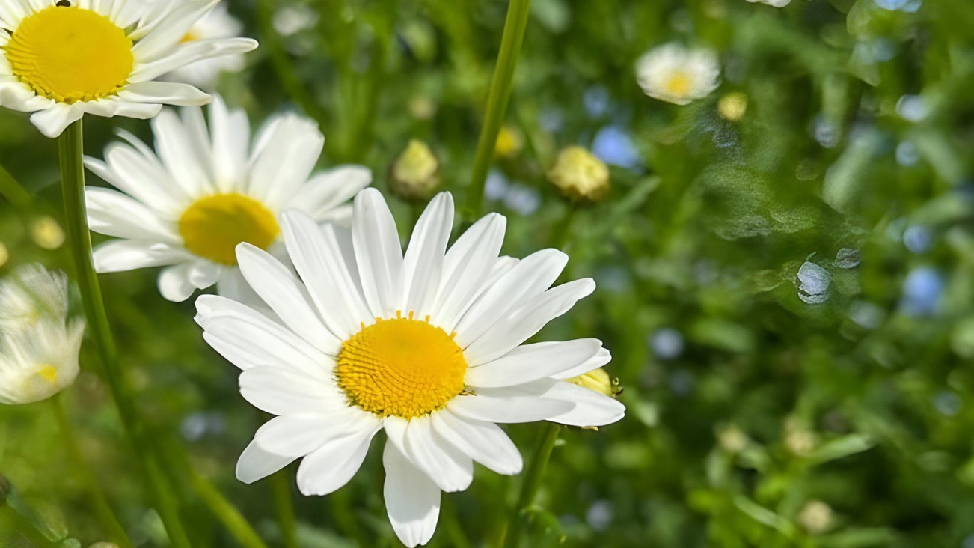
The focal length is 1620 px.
[request] Before the grasp: does the white daisy flower at (402, 353) fit within a 2 centimetres grip aperture? Yes or no?
[reply] no
[request] Hey, how wide's the yellow disc floret at (399, 367)?
[reply] about 1.6 centimetres
[request] depth of the white daisy flower at (402, 353)
[reply] about 20.1 centimetres
